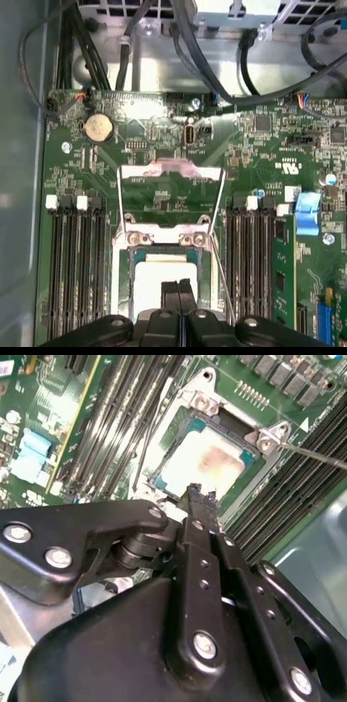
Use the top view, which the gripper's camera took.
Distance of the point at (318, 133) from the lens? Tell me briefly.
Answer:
The distance from the camera to the point at (318, 133) is 22.3 cm.
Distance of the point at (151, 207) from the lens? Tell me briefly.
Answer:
The distance from the camera to the point at (151, 207) is 20.8 cm.
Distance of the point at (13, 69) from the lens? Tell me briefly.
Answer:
The distance from the camera to the point at (13, 69) is 16.3 cm.
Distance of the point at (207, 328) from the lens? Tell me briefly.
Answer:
The distance from the camera to the point at (207, 328) is 9.6 cm.
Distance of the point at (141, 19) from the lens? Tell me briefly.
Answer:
The distance from the camera to the point at (141, 19) is 22.7 cm.
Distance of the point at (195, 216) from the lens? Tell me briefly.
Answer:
The distance from the camera to the point at (195, 216) is 20.9 cm.
